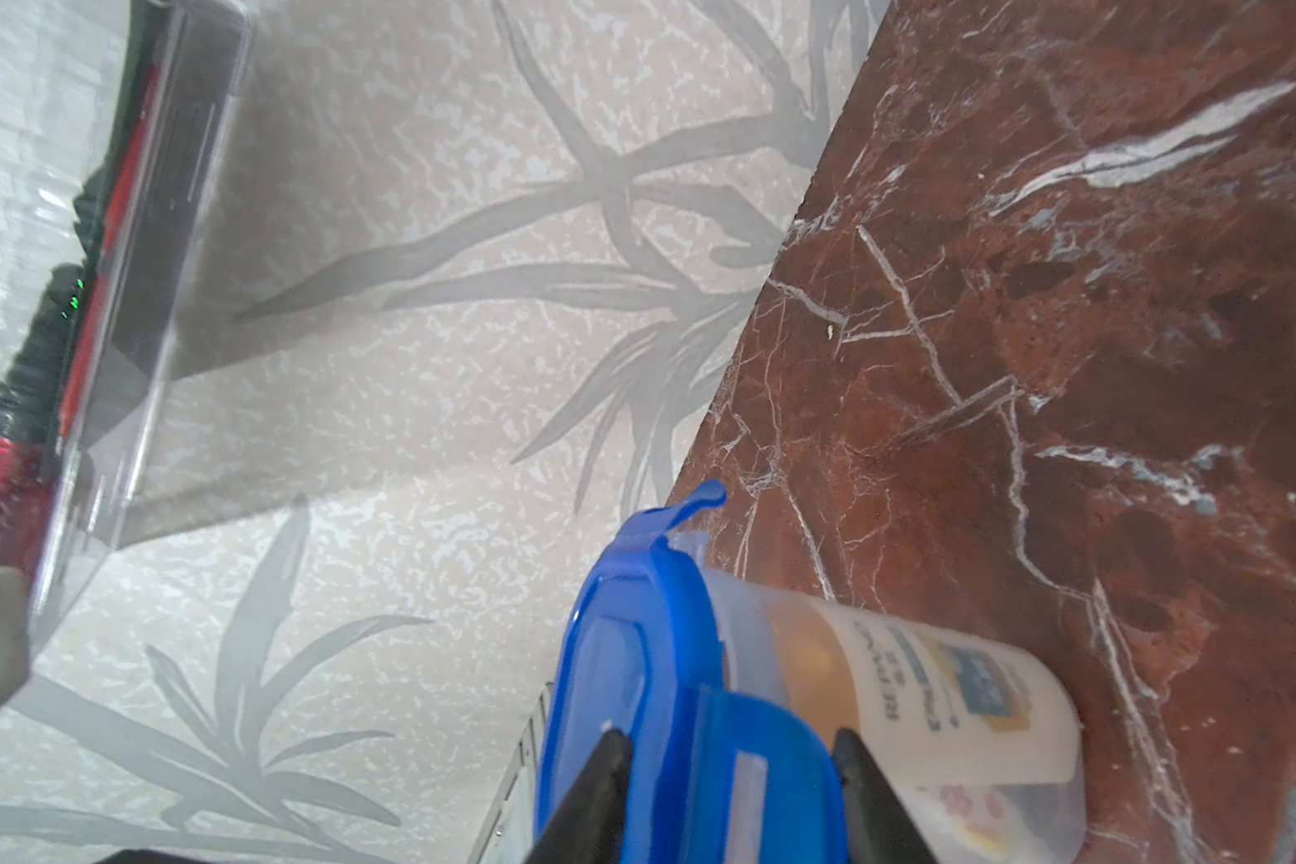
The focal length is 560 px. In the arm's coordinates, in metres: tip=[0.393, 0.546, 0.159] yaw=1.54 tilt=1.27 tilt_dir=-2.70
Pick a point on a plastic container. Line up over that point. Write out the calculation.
Plastic container: pixel (893, 689)
Spot straight below the gripper: (725, 751)
Gap right in the image ≈ -0.006 m (measured parallel to the ground, though from here the point appears right of the landing spot)
Gap up in the image ≈ 0.014 m
Image right, in the arm's axes = (cos(yaw), sin(yaw)) = (cos(1.54), sin(1.54)) = (0.031, 1.000)
Image up, in the arm's axes = (-sin(yaw), cos(yaw)) = (-1.000, 0.031)
Move = gap right × image right + gap up × image up = -0.006 × (0.031, 1.000) + 0.014 × (-1.000, 0.031) = (-0.014, -0.006) m
New position = tip + move = (0.393, 0.546) + (-0.014, -0.006) = (0.379, 0.540) m
Distance to move = √((-0.014)² + (-0.006)²) = 0.015 m
Lined up before moving (within 0.02 m)? 0.015 < 0.02, so yes
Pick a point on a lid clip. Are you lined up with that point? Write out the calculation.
Lid clip: pixel (762, 785)
Spot straight below the gripper: (725, 751)
Gap right in the image ≈ 0.016 m
Gap up in the image ≈ -0.006 m
Image right, in the arm's axes = (cos(yaw), sin(yaw)) = (cos(1.54), sin(1.54)) = (0.031, 1.000)
Image up, in the arm's axes = (-sin(yaw), cos(yaw)) = (-1.000, 0.031)
Move = gap right × image right + gap up × image up = 0.016 × (0.031, 1.000) + (-0.006) × (-1.000, 0.031) = (0.006, 0.016) m
New position = tip + move = (0.393, 0.546) + (0.006, 0.016) = (0.399, 0.562) m
Distance to move = √(0.006² + 0.016²) = 0.017 m
Lined up (within 0.02 m)? 0.017 < 0.02, so yes
